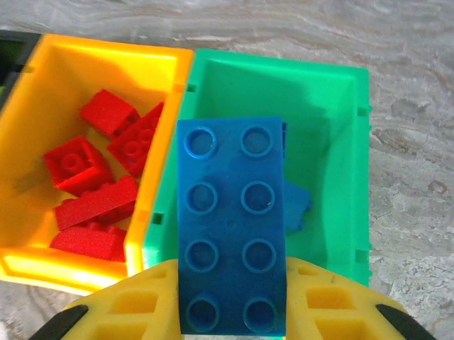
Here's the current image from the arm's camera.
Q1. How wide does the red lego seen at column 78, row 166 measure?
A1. 4.1 centimetres

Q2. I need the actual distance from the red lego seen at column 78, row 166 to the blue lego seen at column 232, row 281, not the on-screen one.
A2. 18.1 centimetres

